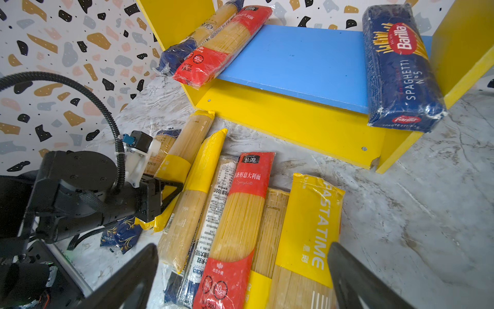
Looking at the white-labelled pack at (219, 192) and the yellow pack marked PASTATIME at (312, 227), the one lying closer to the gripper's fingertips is the yellow pack marked PASTATIME.
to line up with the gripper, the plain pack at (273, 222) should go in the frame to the left.
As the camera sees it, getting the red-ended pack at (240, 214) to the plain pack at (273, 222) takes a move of 5.7 centimeters right, 1.1 centimeters down and 0.6 centimeters back.
